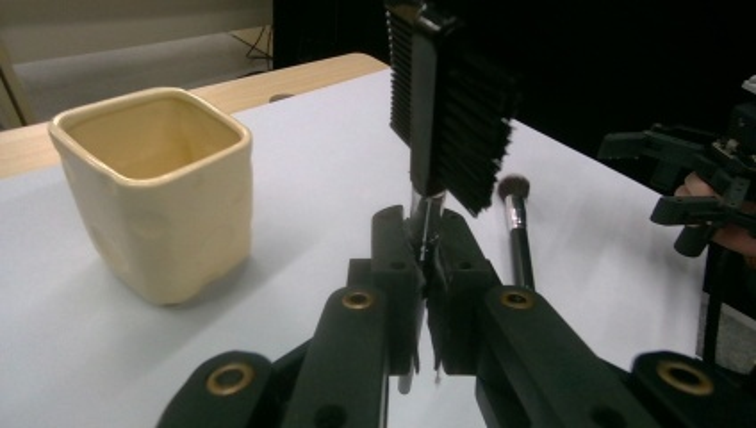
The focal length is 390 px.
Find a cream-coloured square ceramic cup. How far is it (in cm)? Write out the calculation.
Pixel: (156, 152)
Edge pixels: (134, 93), (206, 283)
Size in the image = √((206 − 134)² + (283 − 93)²) = 203 px
Actual size ≈ 12.6 cm
Depth = focal length × actual size / size in the image = 390 × 12.6 / 203 = 24.2 cm
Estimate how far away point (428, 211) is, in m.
0.086
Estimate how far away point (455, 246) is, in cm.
8.6
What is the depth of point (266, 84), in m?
0.541
